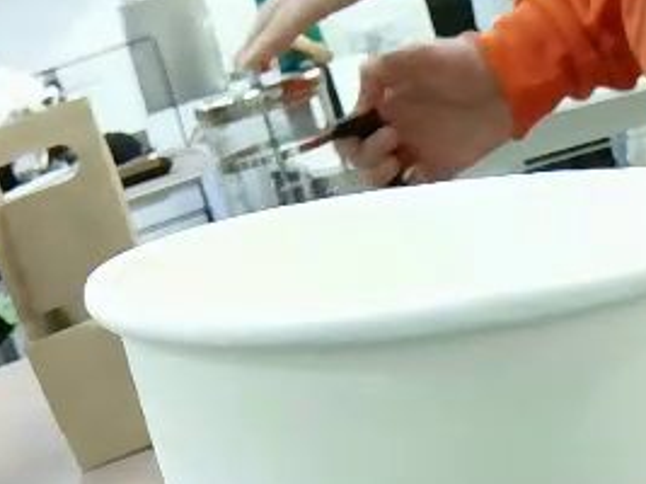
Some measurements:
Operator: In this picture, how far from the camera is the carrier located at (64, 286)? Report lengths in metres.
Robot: 0.614 metres
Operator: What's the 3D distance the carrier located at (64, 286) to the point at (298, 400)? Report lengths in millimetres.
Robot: 570 millimetres
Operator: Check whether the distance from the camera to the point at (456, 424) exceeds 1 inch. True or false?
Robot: True
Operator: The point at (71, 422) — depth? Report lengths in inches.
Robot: 21.2 inches
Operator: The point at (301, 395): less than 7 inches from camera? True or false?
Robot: True
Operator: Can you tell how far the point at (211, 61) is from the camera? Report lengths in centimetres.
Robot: 640.3 centimetres
